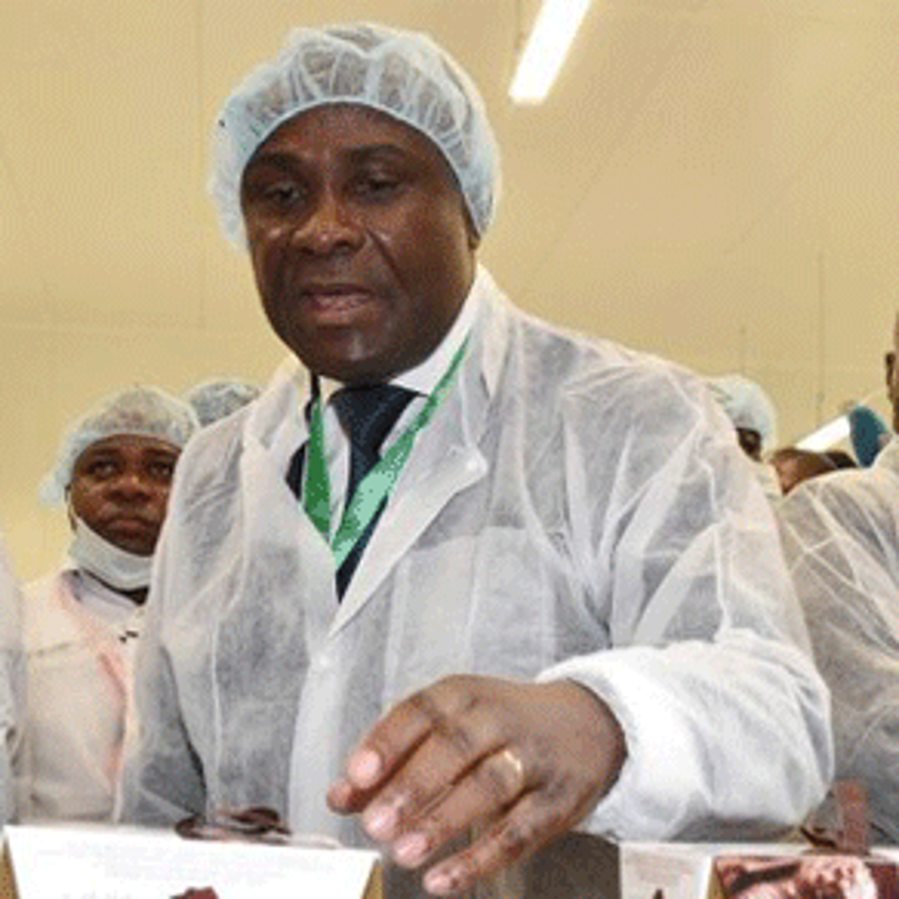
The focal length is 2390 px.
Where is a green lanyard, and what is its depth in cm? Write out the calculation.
Location: (374, 478)
Endpoints: (318, 528), (469, 340)
Size in the image = √((469 - 318)² + (528 - 340)²) = 241 px
True size ≈ 17.3 cm
Depth = focal length · true size / size in the image = 2390 · 17.3 / 241 = 171.6 cm
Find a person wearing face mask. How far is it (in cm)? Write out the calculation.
Location: (93, 601)
Endpoints: (50, 820), (137, 389)
Size in the image = √((137 - 50)² + (820 - 389)²) = 440 px
True size ≈ 57.7 cm
Depth = focal length · true size / size in the image = 2390 · 57.7 / 440 = 313.4 cm
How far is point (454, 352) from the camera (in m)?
1.751
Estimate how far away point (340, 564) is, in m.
1.715
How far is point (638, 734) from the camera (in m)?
1.358
